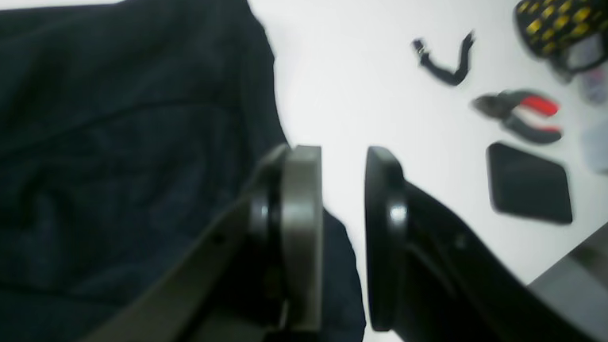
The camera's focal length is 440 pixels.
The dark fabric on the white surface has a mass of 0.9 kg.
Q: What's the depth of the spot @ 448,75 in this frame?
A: 455 mm
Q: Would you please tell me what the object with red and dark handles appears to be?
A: It appears to be a pair of pliers.
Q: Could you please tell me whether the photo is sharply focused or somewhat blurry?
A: The photo is somewhat blurry.
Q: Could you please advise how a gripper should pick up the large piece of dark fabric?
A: It would be best to pinch a raised fold or an edge of the fabric and lift it slowly.
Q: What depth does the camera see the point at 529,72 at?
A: 561 mm
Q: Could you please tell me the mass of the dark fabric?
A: The dark fabric has a mass of 0.9 kg.
